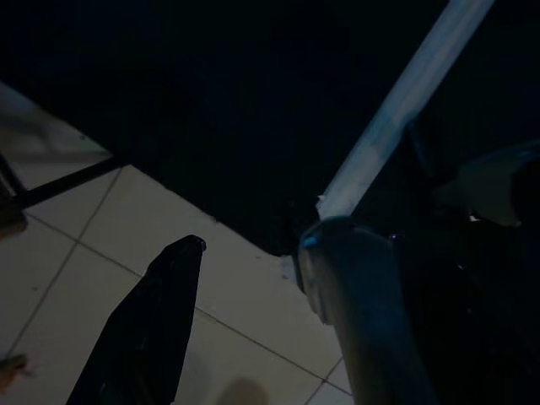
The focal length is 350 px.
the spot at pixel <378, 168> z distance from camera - 24 inches
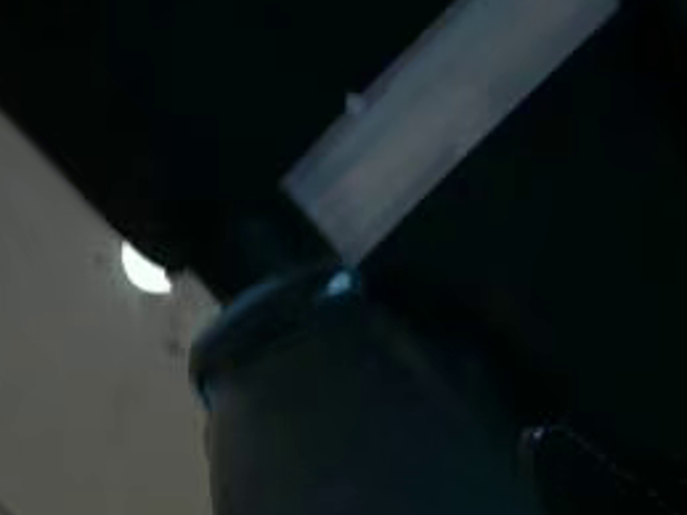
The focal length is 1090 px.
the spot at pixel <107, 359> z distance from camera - 26 inches
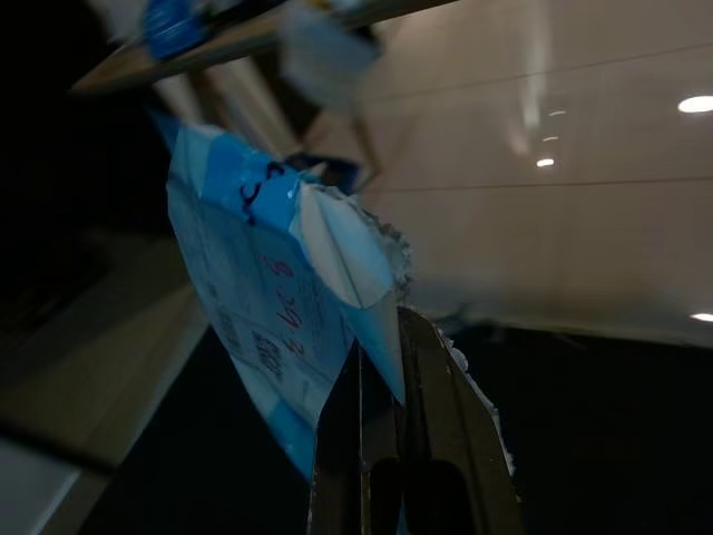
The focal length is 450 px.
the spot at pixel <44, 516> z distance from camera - 39 inches
